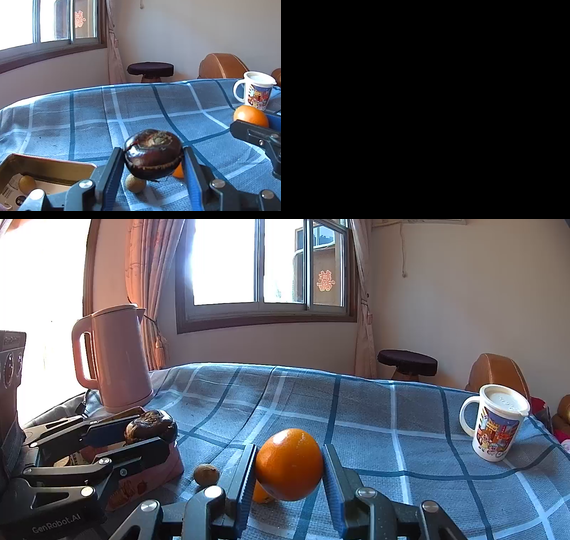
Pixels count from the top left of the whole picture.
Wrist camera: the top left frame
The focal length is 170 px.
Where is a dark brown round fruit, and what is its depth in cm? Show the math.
Pixel: (153, 154)
Endpoints: (125, 162), (182, 144)
Size in the image = sqrt((182 - 125)^2 + (162 - 144)^2) = 60 px
Actual size: about 4.0 cm
Distance from the camera = focal length * actual size / size in the image = 170 * 4.0 / 60 = 11.3 cm
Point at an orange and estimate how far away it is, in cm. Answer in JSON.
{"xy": [250, 116], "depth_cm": 14.4}
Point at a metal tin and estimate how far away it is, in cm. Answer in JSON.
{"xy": [52, 164], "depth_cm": 18.0}
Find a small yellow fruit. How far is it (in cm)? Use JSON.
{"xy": [27, 183], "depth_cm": 16.2}
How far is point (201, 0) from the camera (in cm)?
200.1
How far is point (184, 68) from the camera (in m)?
2.434
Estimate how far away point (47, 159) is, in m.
0.177
